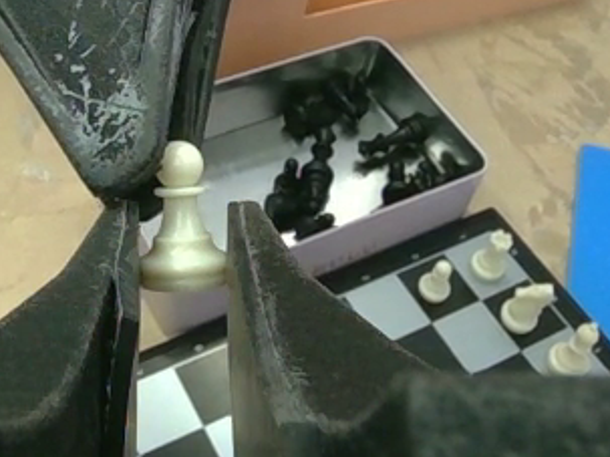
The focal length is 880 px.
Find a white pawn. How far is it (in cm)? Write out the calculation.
Location: (182, 214)
Endpoints: (182, 141), (182, 290)
Size in pixels = 290 − 141 = 149 px
Actual size ≈ 2.5 cm
Distance from the camera = focal length × actual size ÷ size in pixels = 880 × 2.5 ÷ 149 = 14.8 cm
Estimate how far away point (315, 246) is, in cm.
43.3
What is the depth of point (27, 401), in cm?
6.9
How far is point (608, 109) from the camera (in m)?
0.570
